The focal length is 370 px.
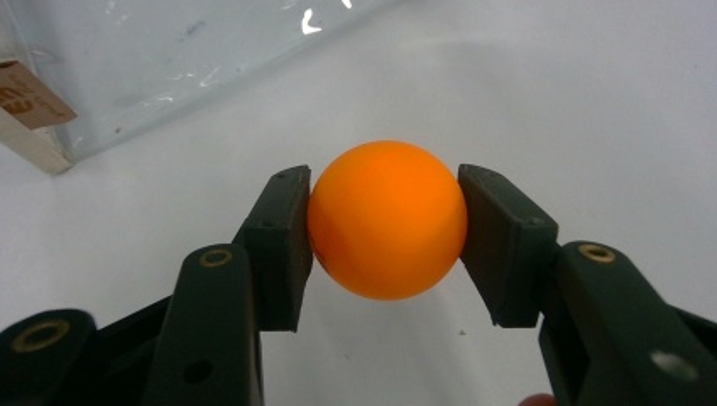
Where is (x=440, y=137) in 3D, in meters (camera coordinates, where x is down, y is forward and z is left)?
(-0.030, 0.168, -0.038)

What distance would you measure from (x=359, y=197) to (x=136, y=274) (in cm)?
12.3

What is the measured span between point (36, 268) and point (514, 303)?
19.3 cm

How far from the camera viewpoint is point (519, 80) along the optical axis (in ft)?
0.57

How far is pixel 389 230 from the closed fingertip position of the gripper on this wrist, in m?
0.03

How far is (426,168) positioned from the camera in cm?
9.4

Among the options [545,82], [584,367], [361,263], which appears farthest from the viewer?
[545,82]

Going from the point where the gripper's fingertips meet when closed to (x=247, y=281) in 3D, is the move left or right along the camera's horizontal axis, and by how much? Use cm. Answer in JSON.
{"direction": "left", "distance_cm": 2.9}

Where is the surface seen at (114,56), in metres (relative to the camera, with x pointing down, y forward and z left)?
(-0.074, 0.185, 0.123)

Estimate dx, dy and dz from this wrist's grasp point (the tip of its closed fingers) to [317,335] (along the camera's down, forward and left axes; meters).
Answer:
(0.048, 0.037, 0.025)

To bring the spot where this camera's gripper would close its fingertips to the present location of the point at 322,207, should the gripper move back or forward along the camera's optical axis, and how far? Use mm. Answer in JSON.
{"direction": "back", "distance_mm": 19}

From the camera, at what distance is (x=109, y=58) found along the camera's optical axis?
18.5 centimetres

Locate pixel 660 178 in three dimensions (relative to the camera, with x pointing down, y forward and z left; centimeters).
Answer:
(-1.1, 16.0, -13.3)

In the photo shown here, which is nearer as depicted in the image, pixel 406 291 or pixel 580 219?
pixel 406 291

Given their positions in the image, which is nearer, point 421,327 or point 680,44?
point 421,327

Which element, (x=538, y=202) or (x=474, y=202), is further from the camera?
(x=538, y=202)

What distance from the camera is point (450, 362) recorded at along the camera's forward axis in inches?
5.74

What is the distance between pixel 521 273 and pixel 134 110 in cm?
18.3

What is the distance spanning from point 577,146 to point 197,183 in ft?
0.57

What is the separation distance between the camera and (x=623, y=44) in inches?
6.94

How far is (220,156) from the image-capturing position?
0.17 metres

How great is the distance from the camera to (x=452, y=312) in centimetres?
15.0

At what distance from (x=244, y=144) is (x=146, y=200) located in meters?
0.05

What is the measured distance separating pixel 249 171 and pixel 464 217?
10.7 cm

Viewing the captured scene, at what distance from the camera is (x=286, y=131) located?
172 mm

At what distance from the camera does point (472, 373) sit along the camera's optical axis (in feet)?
0.47

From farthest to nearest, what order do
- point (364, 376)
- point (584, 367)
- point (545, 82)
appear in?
1. point (545, 82)
2. point (364, 376)
3. point (584, 367)
